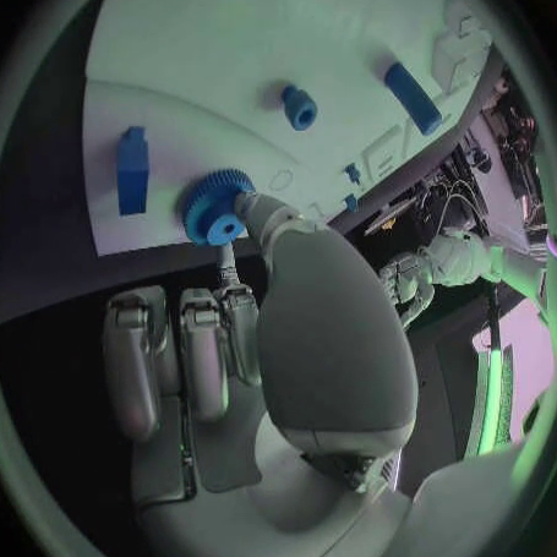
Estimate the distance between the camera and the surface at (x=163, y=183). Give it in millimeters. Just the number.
79
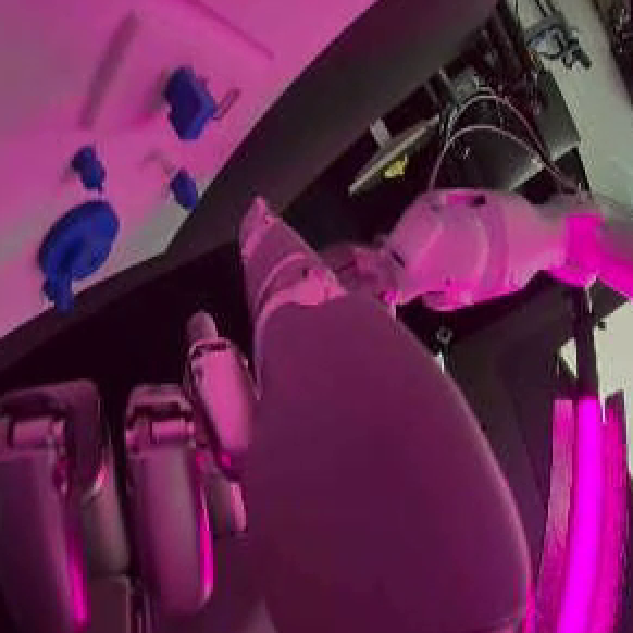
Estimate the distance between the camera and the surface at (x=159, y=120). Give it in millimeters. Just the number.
147
